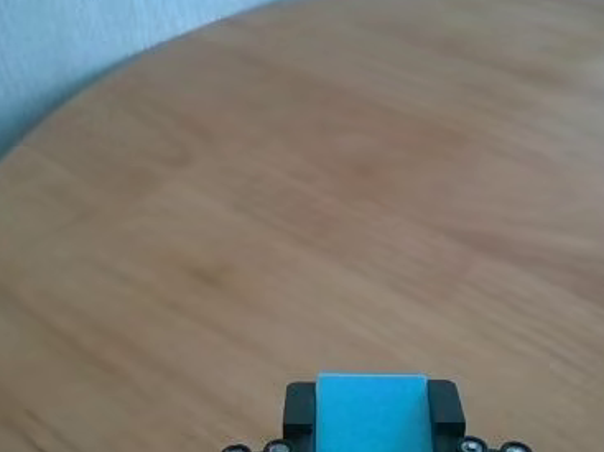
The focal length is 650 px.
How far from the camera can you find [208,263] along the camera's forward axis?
1.050 ft

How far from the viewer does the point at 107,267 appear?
322mm

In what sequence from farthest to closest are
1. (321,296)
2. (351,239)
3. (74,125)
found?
(74,125), (351,239), (321,296)

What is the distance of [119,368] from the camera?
0.28 meters

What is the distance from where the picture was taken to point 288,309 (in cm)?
29.7

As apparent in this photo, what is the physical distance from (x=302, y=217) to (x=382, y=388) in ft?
0.59

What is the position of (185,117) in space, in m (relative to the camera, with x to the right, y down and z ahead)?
(-0.072, -0.068, 0.408)

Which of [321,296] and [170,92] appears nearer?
[321,296]

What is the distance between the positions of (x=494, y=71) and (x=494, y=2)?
9.9cm

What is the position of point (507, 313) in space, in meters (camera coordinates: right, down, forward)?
(0.094, 0.040, 0.289)

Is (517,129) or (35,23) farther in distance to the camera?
(35,23)

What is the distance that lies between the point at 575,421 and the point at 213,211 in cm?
20.2

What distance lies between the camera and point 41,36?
0.42 metres

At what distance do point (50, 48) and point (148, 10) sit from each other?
0.237 feet

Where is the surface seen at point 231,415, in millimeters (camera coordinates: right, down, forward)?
(-28, 76, 261)

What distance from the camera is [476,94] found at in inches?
16.16

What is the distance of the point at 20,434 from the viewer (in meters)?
0.26

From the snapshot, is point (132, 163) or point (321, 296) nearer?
point (321, 296)

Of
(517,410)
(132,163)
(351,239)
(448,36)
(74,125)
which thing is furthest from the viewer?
(448,36)

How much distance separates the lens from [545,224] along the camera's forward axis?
32.6 cm

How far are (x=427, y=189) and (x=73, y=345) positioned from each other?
0.19 meters

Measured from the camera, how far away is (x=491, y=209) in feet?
1.10

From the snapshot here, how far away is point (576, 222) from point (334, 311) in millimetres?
137
